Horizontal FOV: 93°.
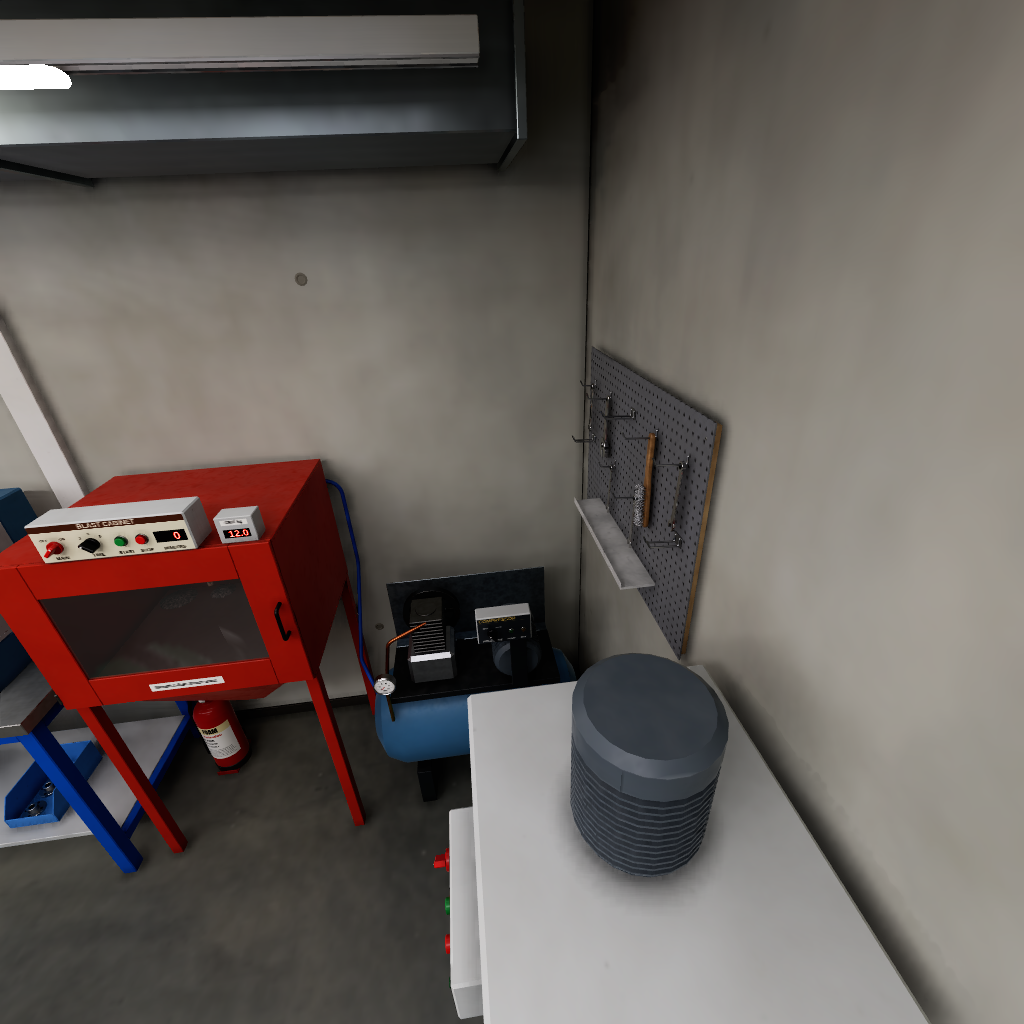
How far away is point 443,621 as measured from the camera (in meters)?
1.88

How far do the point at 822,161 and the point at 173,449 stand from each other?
2110 mm

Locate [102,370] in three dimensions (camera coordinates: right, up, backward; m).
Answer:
(-1.437, 0.497, -1.710)

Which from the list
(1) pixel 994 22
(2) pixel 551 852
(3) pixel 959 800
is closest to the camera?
(1) pixel 994 22

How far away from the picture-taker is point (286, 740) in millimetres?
2410

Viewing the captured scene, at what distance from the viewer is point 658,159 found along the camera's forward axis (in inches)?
44.03

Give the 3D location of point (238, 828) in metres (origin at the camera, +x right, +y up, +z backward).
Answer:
(-1.147, -1.328, -2.044)

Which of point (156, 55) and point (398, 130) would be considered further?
point (398, 130)

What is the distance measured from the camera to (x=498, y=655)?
1842 mm

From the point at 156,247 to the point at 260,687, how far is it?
1.50 meters

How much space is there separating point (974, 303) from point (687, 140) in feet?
2.46

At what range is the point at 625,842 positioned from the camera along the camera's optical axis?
639mm

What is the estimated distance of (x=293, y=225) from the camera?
5.190 feet

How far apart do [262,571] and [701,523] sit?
46.46 inches

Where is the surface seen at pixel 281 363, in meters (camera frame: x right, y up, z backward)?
(-0.838, 0.540, -1.770)

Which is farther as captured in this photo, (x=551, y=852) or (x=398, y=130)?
(x=398, y=130)

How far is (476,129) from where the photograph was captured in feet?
3.74

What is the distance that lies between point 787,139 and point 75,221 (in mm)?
1961

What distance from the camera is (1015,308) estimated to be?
441 mm

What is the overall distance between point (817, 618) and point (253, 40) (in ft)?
4.68

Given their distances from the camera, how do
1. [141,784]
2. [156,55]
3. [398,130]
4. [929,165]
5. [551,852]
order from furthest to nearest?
[141,784], [398,130], [156,55], [551,852], [929,165]

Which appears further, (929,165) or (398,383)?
(398,383)

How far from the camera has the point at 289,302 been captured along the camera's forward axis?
1.68 m
